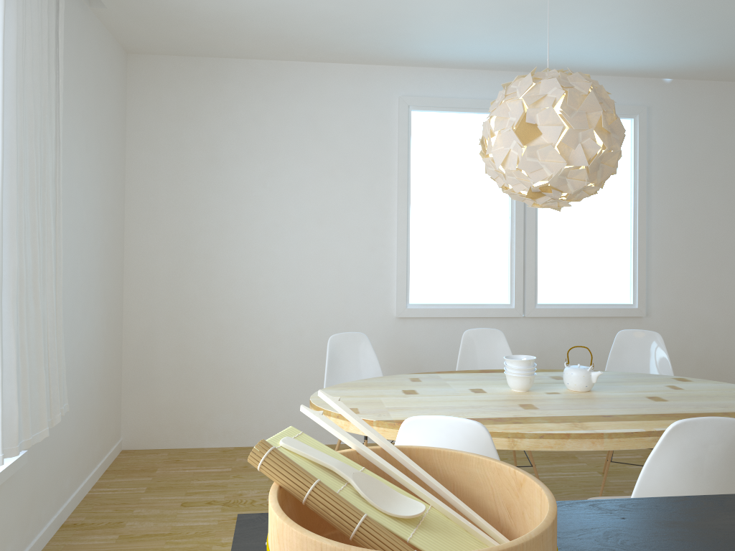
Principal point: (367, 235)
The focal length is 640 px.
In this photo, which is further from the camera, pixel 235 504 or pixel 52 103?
pixel 235 504

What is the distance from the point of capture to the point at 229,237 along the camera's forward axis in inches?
174

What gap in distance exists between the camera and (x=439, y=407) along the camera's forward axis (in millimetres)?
2697

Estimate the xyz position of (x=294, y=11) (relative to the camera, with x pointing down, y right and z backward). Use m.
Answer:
(-1.24, -0.40, -3.52)

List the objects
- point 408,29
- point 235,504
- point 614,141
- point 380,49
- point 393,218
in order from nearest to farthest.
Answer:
point 614,141 → point 235,504 → point 408,29 → point 380,49 → point 393,218

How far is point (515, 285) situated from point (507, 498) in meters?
3.78

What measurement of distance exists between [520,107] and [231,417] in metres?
2.95

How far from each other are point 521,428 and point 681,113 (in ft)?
11.4

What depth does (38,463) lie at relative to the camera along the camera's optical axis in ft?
9.42

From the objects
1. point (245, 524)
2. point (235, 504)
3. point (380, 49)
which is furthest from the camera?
point (380, 49)

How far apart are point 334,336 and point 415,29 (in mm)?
1880

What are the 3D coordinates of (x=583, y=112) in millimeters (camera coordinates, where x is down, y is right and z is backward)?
(-507, 895, -2628)

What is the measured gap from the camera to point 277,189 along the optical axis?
4460 mm

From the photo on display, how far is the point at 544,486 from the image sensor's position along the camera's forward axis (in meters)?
0.86

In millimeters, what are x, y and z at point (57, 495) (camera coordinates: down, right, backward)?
(1278, -1522, -3122)

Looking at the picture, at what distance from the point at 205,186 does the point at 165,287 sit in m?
0.75

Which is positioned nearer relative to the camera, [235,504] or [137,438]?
[235,504]

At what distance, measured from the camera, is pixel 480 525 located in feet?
3.00

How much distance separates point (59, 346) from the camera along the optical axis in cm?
290

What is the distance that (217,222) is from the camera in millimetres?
4405

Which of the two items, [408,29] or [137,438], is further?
[137,438]

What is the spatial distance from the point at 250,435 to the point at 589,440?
271 cm

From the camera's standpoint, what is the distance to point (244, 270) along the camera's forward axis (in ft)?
14.5
